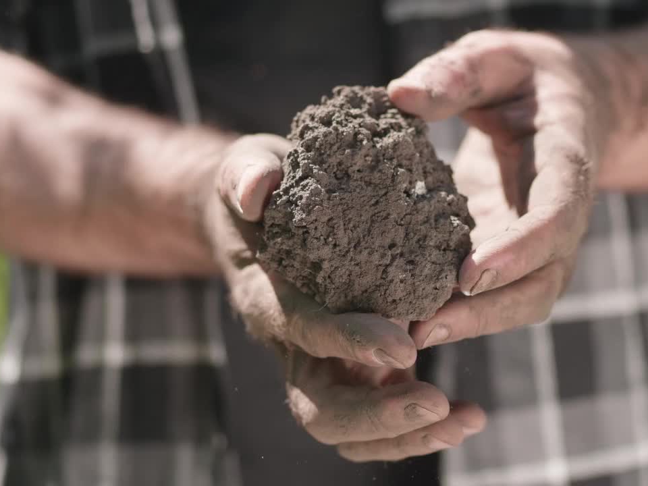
Q1. Give your best guess for how wide the clump of soil at pixel (366, 211) is. In cm, please. No need to be exact. Number only.
A1. 9

Q2. Depth reading at the clump of soil at pixel (366, 211)? In cm, please. No need to be exact. Number only.
A2. 46

